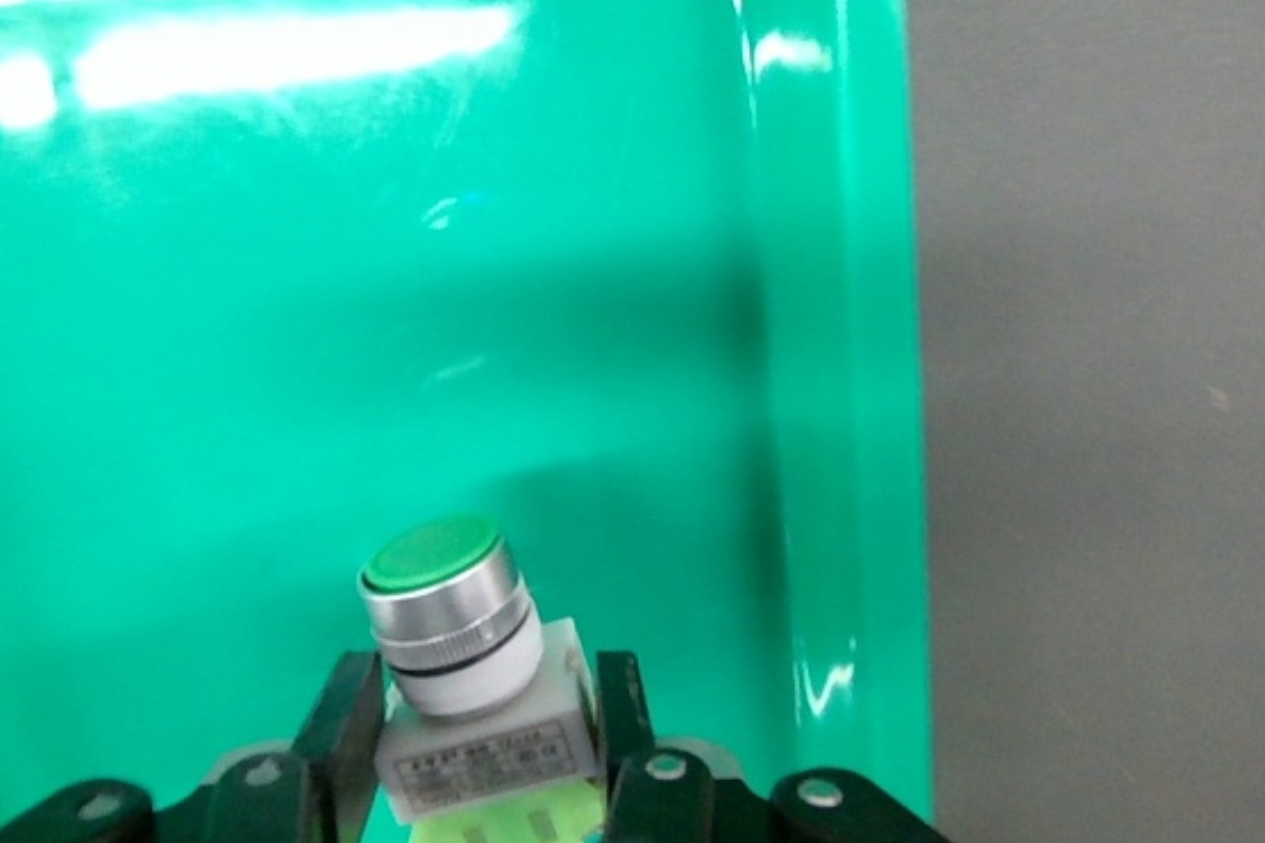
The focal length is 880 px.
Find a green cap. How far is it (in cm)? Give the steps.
Location: (430, 555)
Edge pixels: (368, 586), (494, 523)
Size in the image = √((494 − 368)² + (586 − 523)²) = 141 px
Physical size ≈ 2.5 cm
Distance from the camera = focal length × physical size ÷ size in the image = 880 × 2.5 ÷ 141 = 15.6 cm
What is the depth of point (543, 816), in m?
0.148
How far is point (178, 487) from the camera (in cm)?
21.6
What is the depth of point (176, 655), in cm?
22.7
